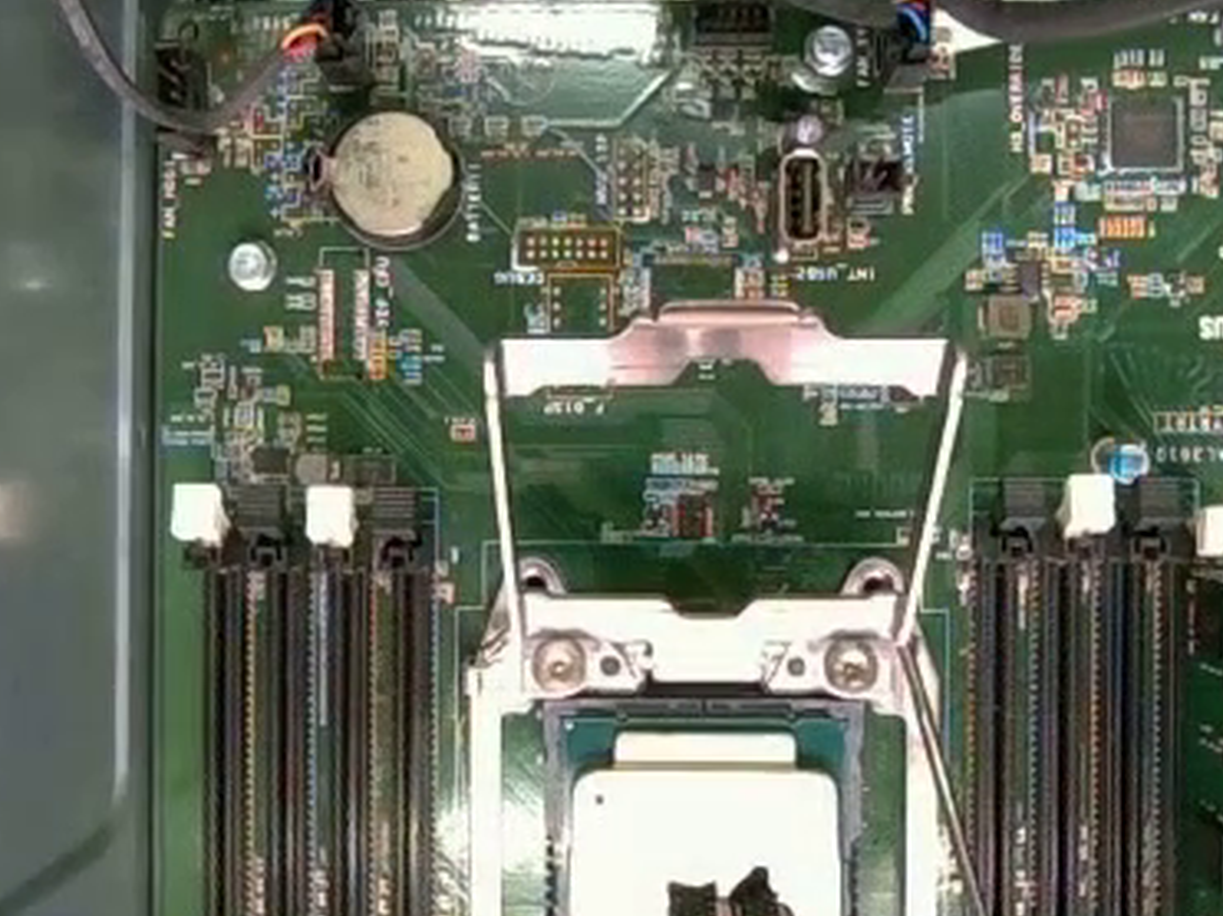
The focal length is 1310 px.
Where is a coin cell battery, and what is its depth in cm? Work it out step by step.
Location: (387, 166)
Edges: (348, 127), (440, 231)
Apparent span = √((440 − 348)² + (231 − 127)²) = 139 px
Physical span ≈ 2.2 cm
Depth = focal length × physical span / apparent span = 1310 × 2.2 / 139 = 20.7 cm
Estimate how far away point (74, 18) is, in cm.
17.7
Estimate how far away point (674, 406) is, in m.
0.212
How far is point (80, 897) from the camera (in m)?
0.191
